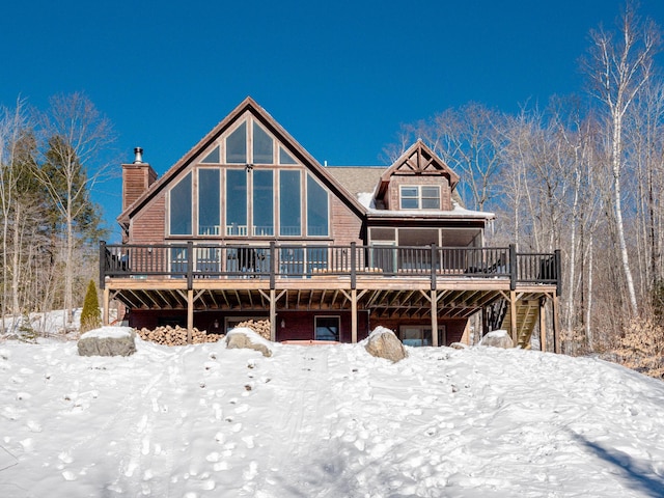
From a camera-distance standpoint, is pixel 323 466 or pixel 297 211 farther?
pixel 297 211

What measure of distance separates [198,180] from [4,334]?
10.4 metres

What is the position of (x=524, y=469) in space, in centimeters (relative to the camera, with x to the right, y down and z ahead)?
(246, 282, 793)

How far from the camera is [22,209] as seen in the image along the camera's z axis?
31.5m

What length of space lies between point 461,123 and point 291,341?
22710 mm

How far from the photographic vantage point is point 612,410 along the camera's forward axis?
10141mm

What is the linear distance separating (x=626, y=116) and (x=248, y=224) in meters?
18.0

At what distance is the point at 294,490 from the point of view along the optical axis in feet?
24.7

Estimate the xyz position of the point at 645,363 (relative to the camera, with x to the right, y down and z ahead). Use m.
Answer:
(9.67, 3.53, 19.12)

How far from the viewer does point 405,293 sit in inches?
725

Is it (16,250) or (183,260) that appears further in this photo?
(16,250)

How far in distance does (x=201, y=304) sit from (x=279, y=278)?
358 cm

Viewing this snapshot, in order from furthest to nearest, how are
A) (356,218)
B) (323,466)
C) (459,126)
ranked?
(459,126) → (356,218) → (323,466)

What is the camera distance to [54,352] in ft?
40.9

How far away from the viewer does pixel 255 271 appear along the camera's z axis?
17.1 metres

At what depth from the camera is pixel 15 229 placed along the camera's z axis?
1190 inches

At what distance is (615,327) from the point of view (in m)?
23.2

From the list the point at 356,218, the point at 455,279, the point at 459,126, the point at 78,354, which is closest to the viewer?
the point at 78,354

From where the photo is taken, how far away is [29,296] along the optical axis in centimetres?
3117

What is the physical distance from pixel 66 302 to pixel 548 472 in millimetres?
28581

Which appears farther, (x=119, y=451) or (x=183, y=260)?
(x=183, y=260)

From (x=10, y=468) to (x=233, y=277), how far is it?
10.4 metres

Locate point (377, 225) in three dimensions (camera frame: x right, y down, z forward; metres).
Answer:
(1.50, -0.77, 20.59)
